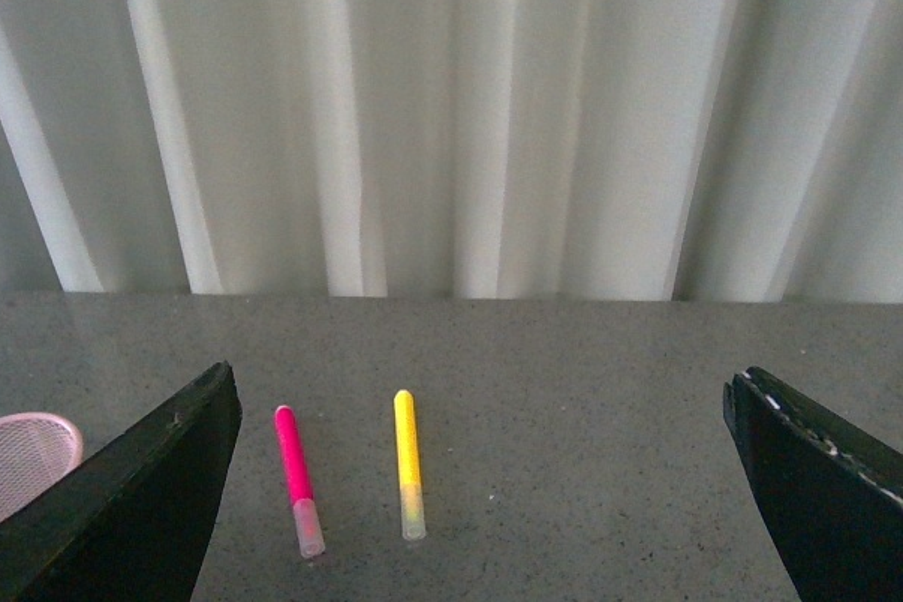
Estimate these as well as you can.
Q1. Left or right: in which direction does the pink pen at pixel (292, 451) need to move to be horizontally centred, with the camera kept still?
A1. right

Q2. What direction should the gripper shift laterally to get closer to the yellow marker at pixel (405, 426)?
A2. left

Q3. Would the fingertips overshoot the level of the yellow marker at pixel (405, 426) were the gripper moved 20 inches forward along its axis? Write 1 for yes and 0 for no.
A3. 1

